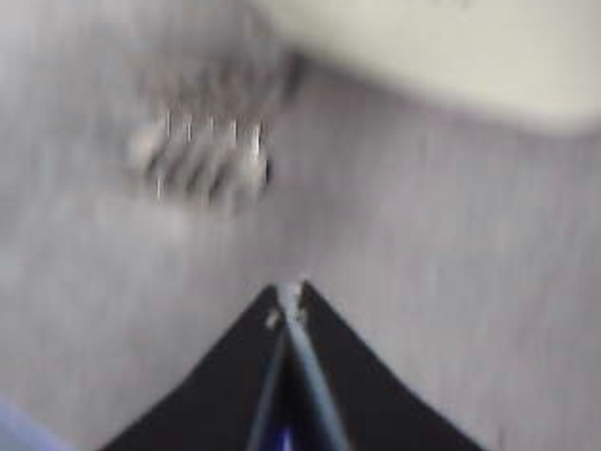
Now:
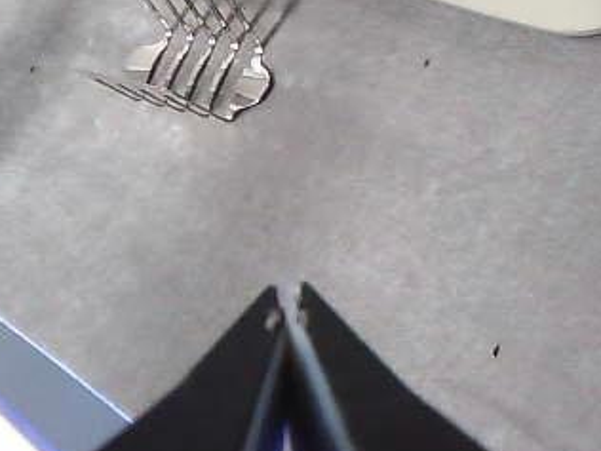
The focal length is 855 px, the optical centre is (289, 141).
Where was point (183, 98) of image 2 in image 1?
[183, 182]
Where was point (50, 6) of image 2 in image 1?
[53, 96]
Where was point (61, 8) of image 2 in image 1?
[64, 98]
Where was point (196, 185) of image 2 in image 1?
[196, 274]
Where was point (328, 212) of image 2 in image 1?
hidden
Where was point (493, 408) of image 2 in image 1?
out of view
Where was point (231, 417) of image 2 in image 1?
on the gripper
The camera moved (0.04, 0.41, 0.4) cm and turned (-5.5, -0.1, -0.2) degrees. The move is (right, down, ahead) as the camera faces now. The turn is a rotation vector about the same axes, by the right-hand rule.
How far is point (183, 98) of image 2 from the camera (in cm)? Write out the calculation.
Same point in image 1: (183, 182)
Lens distortion: small
With the camera's turn undone = (183, 182) rotated by (5.5, 0.1, 0.2) degrees = (185, 99)
Disparity in x = 185 - 183 = 2 px, too small to triangulate
Depth by eye: about 53.8 cm
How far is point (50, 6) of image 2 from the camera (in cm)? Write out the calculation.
Same point in image 1: (53, 96)
Lens distortion: small
With the camera's turn undone = (53, 96) rotated by (5.5, 0.1, 0.2) degrees = (53, 12)
Disparity in y = 12 - 6 = 6 px, too small to triangulate
Depth by eye: about 63.1 cm
